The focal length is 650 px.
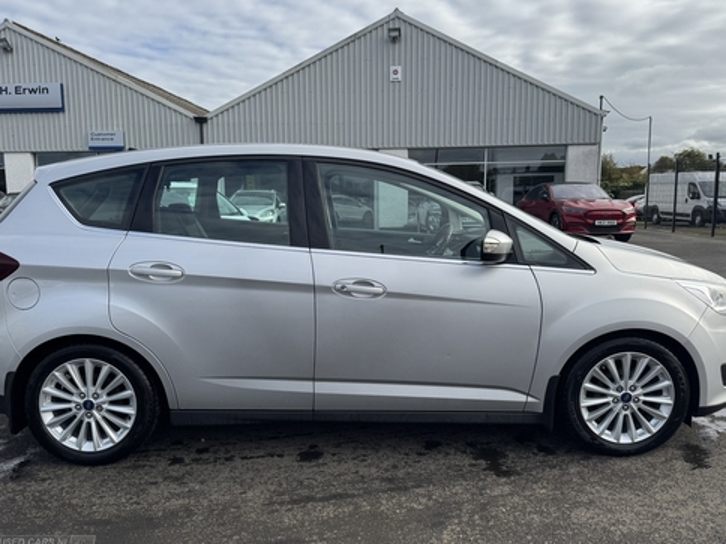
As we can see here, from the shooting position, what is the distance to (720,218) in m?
24.1

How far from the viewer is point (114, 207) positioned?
3.57m

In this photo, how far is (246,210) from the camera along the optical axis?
143 inches

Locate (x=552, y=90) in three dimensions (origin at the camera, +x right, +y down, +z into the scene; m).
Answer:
(6.36, -6.09, 21.97)

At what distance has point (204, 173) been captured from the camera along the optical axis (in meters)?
3.65

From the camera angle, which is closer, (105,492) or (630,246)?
(105,492)

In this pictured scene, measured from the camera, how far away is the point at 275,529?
2.96 metres

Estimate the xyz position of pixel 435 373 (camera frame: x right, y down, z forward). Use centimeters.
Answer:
(39, 55, 350)

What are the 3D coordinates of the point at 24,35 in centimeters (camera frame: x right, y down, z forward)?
(-1196, -838, 2305)

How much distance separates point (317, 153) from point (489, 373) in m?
1.54

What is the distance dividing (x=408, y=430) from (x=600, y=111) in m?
20.1

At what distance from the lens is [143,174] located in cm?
361

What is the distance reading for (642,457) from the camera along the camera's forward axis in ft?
12.0

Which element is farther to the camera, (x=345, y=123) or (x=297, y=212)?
(x=345, y=123)

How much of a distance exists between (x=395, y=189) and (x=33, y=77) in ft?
78.0

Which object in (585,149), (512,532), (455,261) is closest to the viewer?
(512,532)

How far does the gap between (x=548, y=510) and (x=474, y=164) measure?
20.3m

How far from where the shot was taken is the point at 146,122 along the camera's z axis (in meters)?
23.3

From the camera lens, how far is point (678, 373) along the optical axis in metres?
3.55

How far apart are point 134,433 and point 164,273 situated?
36.2 inches

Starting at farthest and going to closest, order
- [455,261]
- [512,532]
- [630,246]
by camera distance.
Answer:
[630,246], [455,261], [512,532]

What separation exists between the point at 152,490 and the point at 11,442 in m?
1.23

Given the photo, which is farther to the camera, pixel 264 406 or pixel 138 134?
pixel 138 134
